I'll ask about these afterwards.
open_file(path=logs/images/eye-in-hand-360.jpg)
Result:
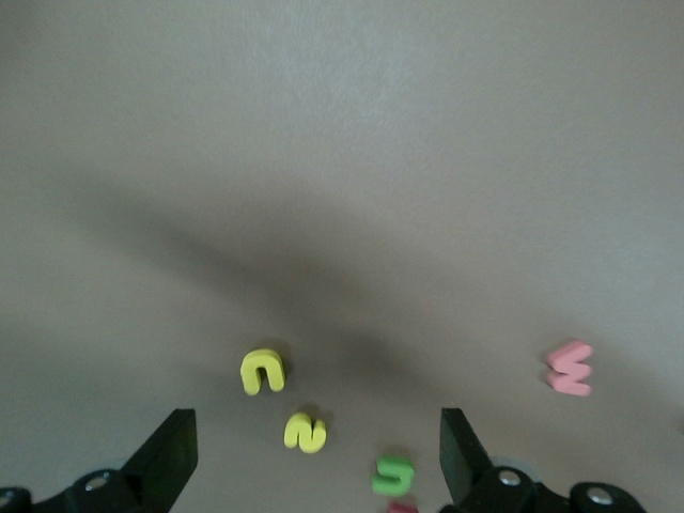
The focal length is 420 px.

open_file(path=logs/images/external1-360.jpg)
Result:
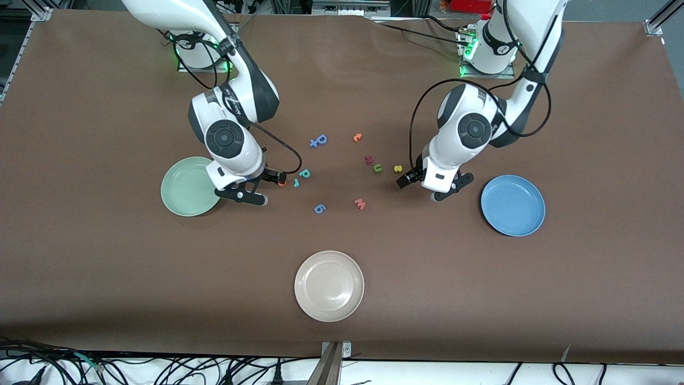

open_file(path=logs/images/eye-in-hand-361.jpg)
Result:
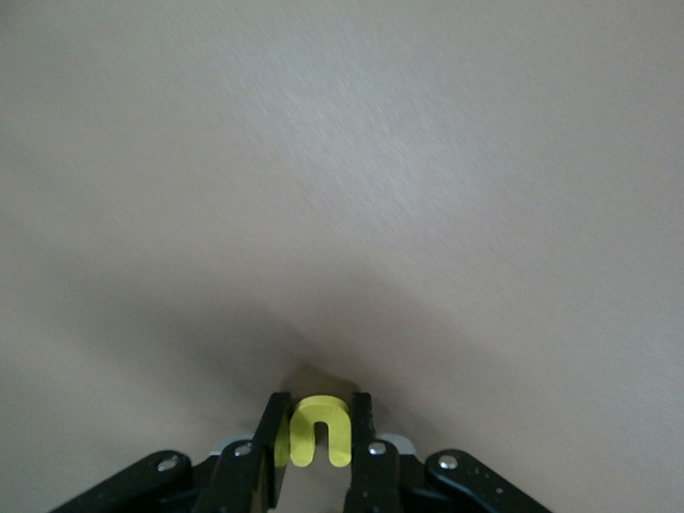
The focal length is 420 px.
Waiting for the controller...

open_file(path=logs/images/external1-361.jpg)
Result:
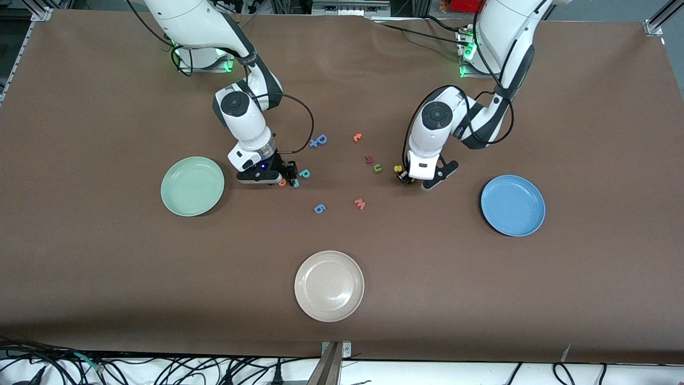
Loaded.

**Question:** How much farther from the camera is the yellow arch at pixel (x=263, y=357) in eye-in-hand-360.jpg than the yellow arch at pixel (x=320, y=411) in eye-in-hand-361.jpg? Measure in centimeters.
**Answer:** 9.2

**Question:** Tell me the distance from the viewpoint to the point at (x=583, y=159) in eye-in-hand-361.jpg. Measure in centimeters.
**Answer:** 15.4

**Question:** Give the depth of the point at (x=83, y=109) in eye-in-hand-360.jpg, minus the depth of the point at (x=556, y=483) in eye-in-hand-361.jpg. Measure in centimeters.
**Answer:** 3.4

